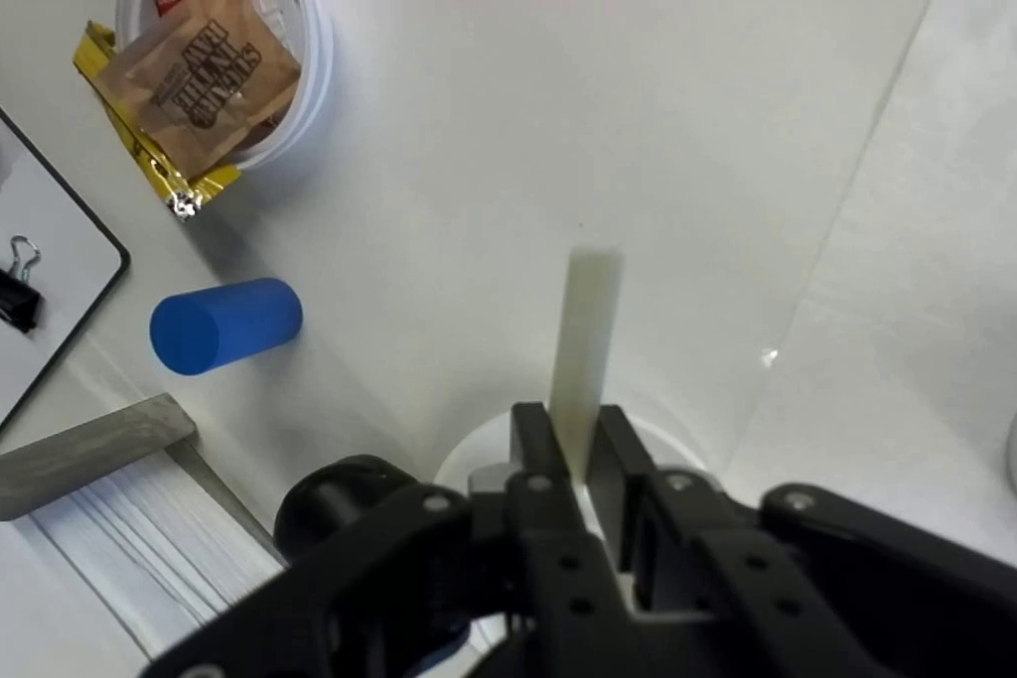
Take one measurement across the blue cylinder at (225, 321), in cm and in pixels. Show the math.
Real size ~ 2.8 cm
Edge pixels: (218, 287), (234, 361)
Apparent size = sqrt((234 - 218)**2 + (361 - 287)**2) = 76 px
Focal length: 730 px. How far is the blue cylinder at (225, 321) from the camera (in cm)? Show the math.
Distance = focal length * real size / apparent size = 730 * 2.8 / 76 = 26.9 cm
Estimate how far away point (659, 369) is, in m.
0.27
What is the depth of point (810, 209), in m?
0.25
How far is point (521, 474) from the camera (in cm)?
13.4
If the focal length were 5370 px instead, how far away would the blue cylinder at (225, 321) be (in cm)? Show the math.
Distance = focal length * real size / apparent size = 5370 * 2.8 / 76 = 197.8 cm
